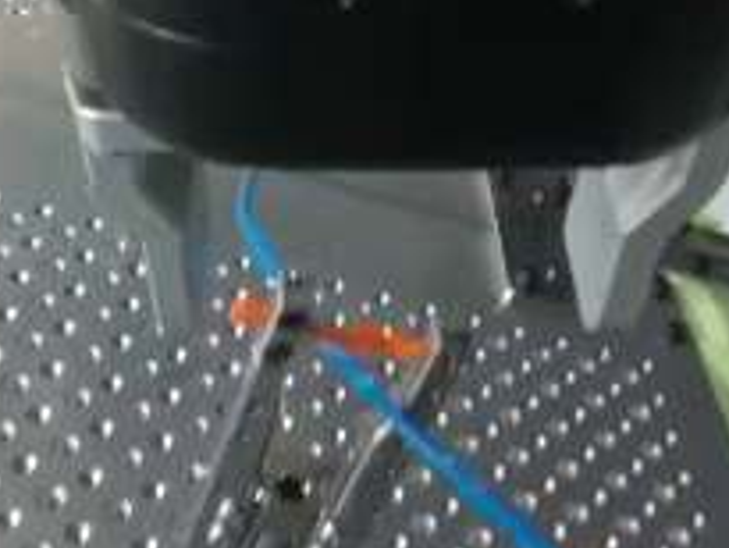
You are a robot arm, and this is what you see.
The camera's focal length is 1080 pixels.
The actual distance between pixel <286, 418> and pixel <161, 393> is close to 4.4cm.
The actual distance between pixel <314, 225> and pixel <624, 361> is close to 14.4cm.
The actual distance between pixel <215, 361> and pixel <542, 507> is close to 12.6cm.
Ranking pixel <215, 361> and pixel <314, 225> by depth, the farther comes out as pixel <314, 225>.
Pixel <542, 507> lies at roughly 38.6cm from the camera.
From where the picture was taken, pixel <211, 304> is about 40.6cm away.
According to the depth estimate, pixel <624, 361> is 46.8cm from the camera.
